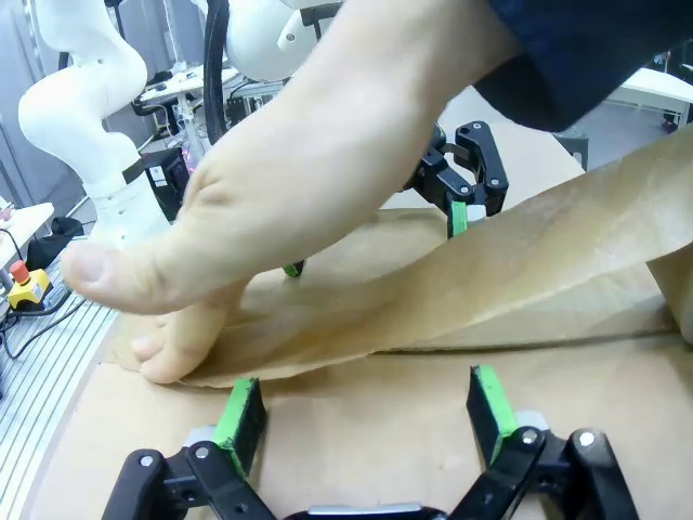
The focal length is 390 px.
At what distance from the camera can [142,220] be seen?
59.4 cm

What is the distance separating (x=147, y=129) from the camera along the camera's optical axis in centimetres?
362.5

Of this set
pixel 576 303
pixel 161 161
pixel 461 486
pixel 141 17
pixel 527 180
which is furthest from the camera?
pixel 141 17

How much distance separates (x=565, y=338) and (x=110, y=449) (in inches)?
14.77

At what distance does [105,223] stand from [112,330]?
307mm

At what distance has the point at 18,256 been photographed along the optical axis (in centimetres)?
64.1

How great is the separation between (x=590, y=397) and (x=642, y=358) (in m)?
0.068

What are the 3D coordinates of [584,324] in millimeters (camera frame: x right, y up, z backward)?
(201, -47, -287)

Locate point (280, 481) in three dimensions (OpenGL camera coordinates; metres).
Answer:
(-0.043, -0.138, -0.227)

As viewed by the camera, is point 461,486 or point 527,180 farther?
point 527,180

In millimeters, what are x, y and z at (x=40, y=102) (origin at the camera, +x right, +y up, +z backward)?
(-413, 224, -375)

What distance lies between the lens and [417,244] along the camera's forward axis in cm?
40.2

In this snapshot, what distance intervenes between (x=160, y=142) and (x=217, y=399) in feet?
12.345

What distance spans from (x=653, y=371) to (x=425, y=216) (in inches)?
11.53

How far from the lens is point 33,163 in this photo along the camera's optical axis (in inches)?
97.08

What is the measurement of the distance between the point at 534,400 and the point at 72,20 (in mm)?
710

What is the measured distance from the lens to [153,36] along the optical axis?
3.479m

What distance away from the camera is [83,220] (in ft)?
8.430

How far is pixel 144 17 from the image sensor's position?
3247mm

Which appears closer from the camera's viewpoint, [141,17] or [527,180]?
[527,180]

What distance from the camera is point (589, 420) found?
0.729ft

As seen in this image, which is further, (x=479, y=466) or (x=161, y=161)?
(x=161, y=161)

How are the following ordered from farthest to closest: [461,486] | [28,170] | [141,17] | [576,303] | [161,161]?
[141,17]
[28,170]
[161,161]
[576,303]
[461,486]
